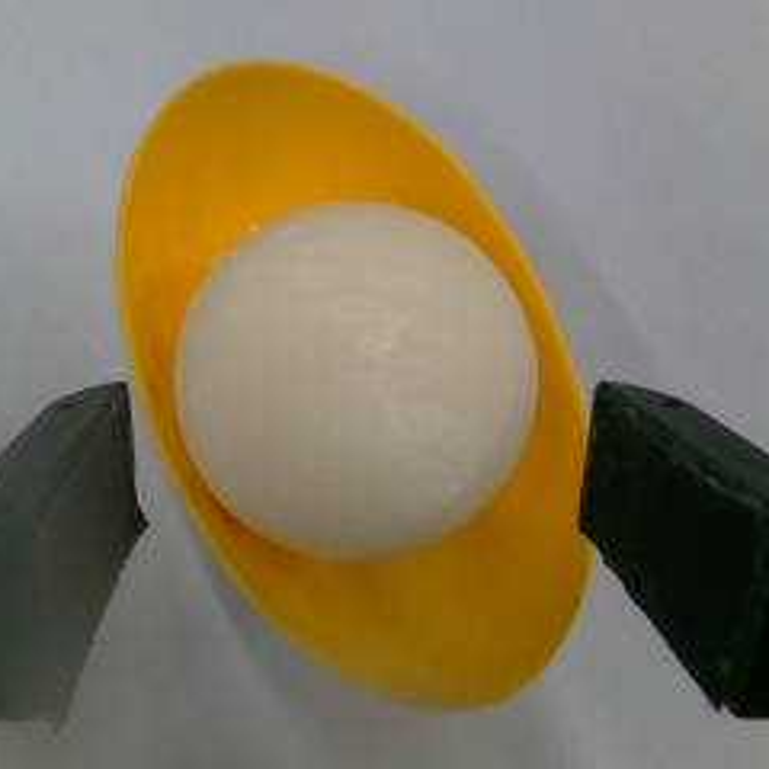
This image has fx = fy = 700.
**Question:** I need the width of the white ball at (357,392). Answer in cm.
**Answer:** 7

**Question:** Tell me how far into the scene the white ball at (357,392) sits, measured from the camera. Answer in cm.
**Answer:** 12

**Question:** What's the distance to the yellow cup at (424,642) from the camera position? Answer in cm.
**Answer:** 13

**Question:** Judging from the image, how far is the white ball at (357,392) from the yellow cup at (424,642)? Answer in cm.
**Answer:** 5

